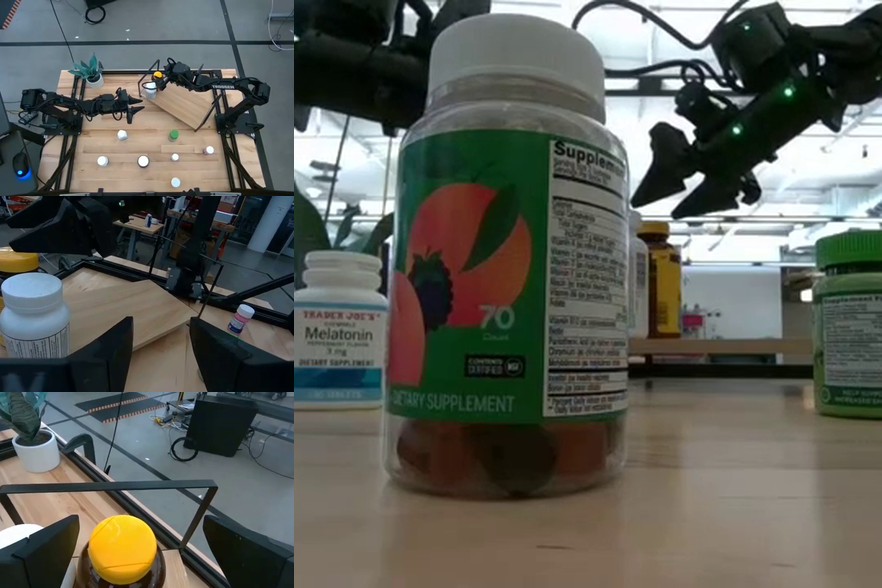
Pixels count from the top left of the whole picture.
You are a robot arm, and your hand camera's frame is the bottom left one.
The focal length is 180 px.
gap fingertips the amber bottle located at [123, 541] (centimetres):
2
